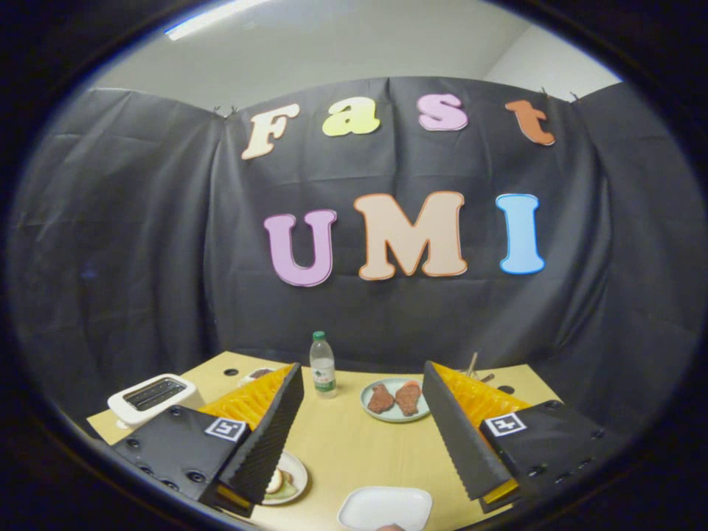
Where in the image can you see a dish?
(257, 375)

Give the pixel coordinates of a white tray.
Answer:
(383, 507)

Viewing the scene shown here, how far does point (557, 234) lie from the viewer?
1.977 ft

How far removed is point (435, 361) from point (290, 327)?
0.541m

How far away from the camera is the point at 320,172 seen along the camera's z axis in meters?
0.792

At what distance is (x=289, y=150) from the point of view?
82.1cm

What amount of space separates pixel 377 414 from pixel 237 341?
2.375 ft

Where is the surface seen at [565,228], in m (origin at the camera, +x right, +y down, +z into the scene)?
(0.725, -0.157, 0.587)

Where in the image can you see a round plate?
[395,400]

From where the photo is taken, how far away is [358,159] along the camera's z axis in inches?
29.70

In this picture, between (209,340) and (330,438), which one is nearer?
(330,438)

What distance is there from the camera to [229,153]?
0.889m

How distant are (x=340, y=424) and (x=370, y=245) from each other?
1.939 ft

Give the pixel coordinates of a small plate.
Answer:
[290,479]

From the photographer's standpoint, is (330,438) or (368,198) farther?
(368,198)

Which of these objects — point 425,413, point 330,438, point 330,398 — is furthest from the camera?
point 330,398

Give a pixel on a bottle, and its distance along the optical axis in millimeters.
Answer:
(322, 365), 557 millimeters

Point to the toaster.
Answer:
(150, 398)

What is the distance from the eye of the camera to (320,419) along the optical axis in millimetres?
461

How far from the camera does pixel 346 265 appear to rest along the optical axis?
2.578ft

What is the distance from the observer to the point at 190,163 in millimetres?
827

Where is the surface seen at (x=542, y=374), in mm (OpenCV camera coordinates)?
(643, 423, 555)

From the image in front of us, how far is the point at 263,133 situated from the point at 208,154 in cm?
31.4
